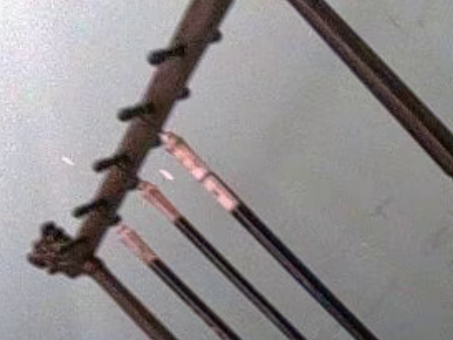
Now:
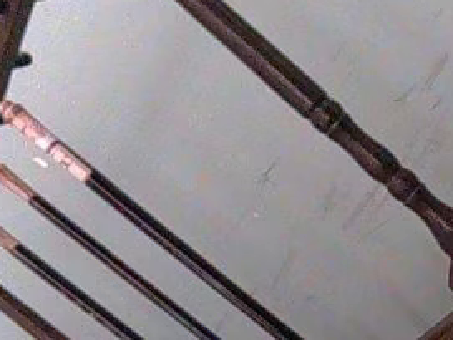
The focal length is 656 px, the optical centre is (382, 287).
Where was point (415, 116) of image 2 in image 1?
out of view
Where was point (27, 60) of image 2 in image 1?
[186, 94]
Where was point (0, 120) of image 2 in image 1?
[158, 146]
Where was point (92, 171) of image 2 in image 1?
[238, 202]
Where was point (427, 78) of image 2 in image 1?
out of view
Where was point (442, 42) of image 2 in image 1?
out of view
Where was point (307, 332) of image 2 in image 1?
out of view
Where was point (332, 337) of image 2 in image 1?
out of view
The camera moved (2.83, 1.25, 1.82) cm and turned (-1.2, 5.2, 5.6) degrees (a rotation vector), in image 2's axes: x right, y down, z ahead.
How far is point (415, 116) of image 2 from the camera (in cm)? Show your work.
Same point in image 1: out of view, so can't triangulate
Depth ≈ 36.7 cm
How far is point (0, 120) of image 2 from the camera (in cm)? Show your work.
Same point in image 1: (158, 146)
Lens distortion: small
Corrected for the turn = (158, 146) rotated by (1.2, -5.2, -5.6) degrees = (74, 153)
Disparity in x = 74 - 0 = 74 px
Pixels from centre = 74 - 382 = -308 px
Depth = (focal length · move right - pixels from centre · move ahead) / disparity = (656 · 2.83 - (-308) · 1.82) / 74 = (1856.48 - (-560.56)) / 74 = 2417.04 / 74 = 32.7 cm
